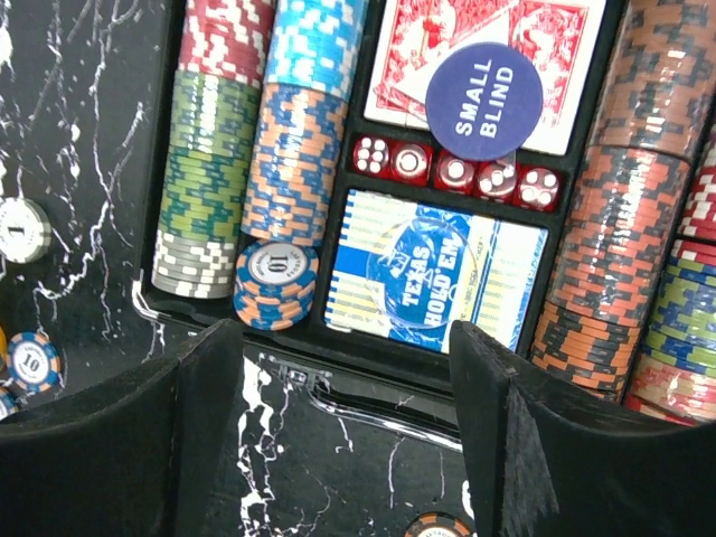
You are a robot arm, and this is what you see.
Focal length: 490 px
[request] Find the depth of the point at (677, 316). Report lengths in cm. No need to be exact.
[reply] 19
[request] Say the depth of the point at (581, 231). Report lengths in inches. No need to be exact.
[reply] 8
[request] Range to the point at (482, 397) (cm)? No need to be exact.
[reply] 11
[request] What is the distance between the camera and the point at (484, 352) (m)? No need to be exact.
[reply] 0.11
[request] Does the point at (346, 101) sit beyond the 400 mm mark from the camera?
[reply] Nope.
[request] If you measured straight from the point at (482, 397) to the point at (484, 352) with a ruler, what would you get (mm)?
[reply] 10
